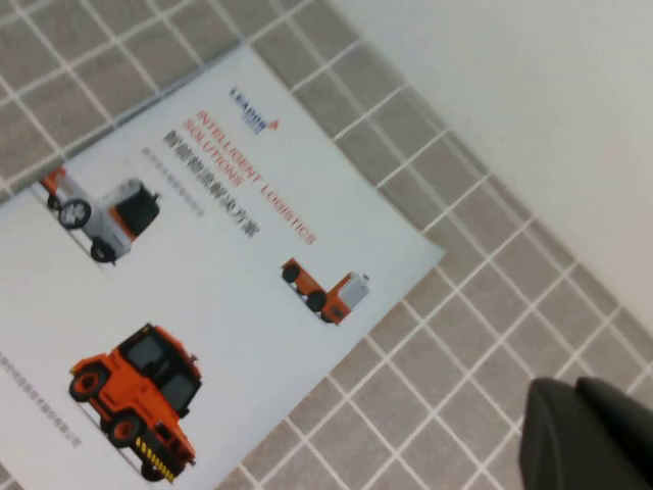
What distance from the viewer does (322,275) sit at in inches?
16.95

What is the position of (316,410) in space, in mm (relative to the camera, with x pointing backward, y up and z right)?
(-402, -99, -5)

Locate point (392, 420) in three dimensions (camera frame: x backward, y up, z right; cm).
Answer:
(-41.5, -10.8, 4.5)

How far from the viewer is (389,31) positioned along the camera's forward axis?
0.484 meters

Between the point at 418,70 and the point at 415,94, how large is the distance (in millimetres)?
22

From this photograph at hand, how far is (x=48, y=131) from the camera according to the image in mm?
410

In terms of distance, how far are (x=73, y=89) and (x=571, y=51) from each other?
323 mm

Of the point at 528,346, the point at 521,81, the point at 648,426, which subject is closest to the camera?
the point at 648,426

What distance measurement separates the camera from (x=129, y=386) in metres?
0.368

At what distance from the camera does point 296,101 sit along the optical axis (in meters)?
0.469

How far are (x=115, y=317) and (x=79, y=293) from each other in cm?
2.6

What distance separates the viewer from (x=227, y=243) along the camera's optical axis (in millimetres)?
415

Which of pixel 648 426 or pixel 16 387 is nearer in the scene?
pixel 648 426

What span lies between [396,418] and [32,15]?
1.223 ft

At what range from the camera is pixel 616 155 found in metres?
0.405

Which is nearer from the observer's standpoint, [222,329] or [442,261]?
[222,329]

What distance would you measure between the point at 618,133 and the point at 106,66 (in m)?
0.344

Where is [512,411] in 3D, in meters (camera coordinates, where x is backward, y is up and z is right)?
(-0.444, -0.109, 0.134)

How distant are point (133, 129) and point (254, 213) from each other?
0.099 m

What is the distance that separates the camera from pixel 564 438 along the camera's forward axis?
0.306ft

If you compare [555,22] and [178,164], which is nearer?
[555,22]

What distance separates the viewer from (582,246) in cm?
48.5

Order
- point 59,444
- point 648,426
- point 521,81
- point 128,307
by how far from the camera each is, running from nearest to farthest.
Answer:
point 648,426
point 59,444
point 128,307
point 521,81
